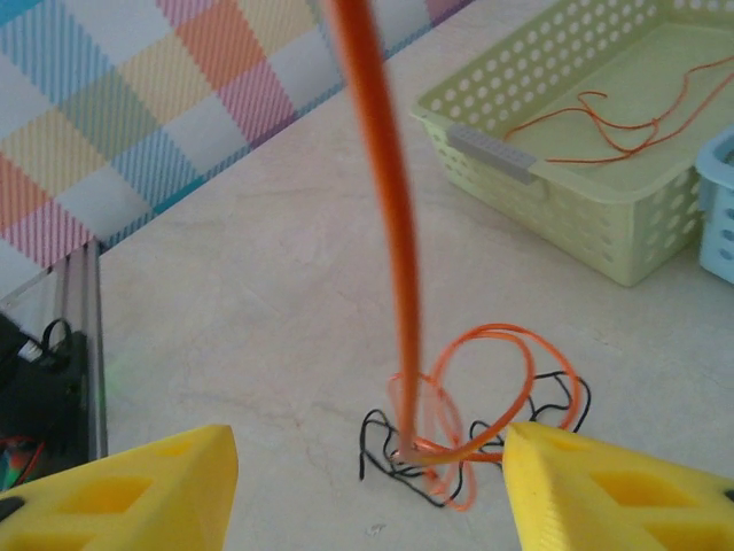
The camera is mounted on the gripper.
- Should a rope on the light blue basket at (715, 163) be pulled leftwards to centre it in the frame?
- yes
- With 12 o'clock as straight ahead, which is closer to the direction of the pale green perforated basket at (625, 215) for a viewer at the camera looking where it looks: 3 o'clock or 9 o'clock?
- 3 o'clock
